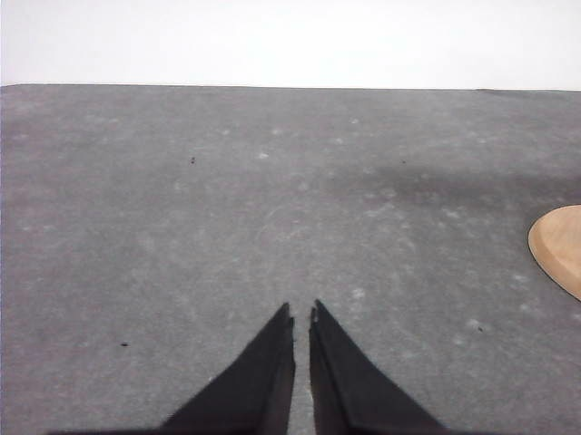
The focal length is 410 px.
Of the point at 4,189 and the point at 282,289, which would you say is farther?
the point at 4,189

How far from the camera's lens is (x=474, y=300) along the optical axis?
0.291m

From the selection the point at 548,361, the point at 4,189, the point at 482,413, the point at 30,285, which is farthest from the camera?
the point at 4,189

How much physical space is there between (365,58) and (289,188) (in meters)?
0.378

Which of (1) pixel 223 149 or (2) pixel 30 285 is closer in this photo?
(2) pixel 30 285

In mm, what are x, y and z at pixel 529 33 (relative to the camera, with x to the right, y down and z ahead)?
(378, -305, 689)

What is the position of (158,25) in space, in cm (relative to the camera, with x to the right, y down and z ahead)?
(-22.1, -29.4, 63.6)

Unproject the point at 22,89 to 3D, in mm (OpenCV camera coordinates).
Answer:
(-441, -202, 651)

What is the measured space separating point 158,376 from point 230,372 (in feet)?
0.549

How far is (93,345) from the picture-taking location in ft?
0.810

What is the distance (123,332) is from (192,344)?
0.045m

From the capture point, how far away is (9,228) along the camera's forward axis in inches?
13.42

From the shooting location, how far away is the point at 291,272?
0.309 metres

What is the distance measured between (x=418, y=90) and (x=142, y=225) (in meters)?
0.552

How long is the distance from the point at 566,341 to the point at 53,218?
0.400 meters

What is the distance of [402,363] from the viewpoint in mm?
244

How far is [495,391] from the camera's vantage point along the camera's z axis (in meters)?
0.231

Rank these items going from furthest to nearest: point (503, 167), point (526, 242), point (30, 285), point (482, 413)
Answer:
point (503, 167) > point (526, 242) > point (30, 285) > point (482, 413)

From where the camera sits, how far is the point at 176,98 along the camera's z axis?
64.3 centimetres

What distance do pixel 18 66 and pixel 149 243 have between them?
52.7 centimetres

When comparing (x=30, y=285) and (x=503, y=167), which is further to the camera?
(x=503, y=167)

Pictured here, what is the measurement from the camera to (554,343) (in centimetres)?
26.1

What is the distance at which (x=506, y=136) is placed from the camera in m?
0.556
